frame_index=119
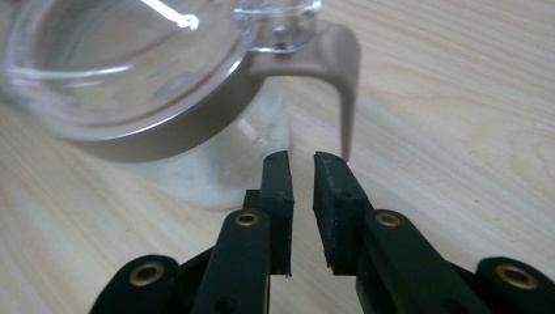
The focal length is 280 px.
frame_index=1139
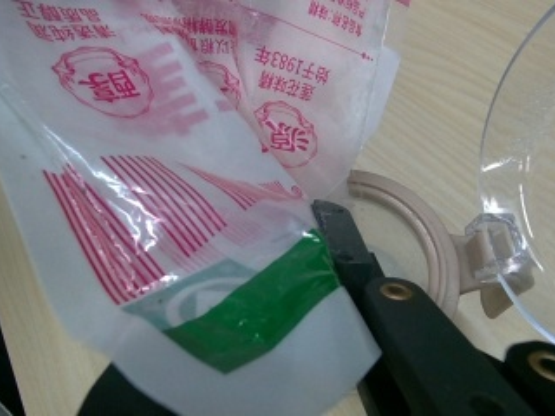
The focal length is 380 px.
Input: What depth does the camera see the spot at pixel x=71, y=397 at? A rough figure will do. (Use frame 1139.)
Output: 0.22 m
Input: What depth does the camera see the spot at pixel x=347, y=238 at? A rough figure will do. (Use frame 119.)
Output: 0.08 m
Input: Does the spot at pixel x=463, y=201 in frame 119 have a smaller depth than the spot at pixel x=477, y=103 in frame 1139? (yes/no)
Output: yes
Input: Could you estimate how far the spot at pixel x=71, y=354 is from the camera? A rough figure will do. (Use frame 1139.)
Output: 0.23 m
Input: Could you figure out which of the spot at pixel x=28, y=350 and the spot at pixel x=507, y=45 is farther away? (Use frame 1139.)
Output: the spot at pixel x=507, y=45
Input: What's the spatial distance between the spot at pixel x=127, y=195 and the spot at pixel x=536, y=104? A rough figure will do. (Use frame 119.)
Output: 0.23 m
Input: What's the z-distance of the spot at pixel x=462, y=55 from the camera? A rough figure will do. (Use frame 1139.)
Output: 0.28 m
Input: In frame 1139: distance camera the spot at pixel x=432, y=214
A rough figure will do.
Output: 0.14 m
